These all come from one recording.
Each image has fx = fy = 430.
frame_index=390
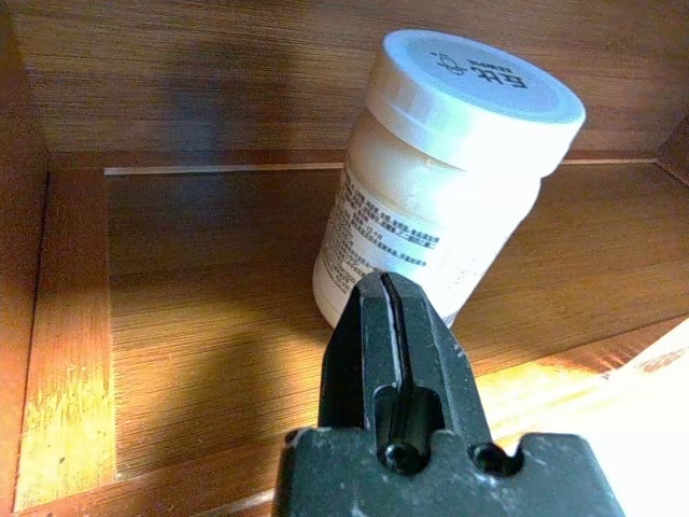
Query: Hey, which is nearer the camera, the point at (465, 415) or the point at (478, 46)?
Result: point at (465, 415)
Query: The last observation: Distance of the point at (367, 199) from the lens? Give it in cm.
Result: 12.8
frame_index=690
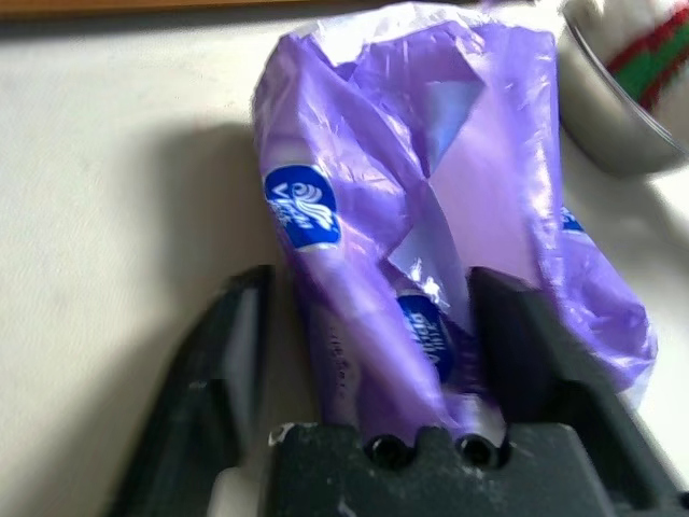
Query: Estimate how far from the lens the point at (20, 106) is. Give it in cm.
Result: 11.6
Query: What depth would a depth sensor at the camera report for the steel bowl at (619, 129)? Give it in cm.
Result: 20.0
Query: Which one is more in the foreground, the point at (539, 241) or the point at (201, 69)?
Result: point at (539, 241)
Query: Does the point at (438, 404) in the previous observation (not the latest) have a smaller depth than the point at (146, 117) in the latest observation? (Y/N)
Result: Y
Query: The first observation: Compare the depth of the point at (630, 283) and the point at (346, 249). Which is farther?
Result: point at (630, 283)
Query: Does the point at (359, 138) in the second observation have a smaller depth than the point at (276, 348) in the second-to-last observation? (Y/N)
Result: Y
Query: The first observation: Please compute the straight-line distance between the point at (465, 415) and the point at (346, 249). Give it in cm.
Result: 8.4
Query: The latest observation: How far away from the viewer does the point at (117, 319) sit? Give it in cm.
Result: 10.0
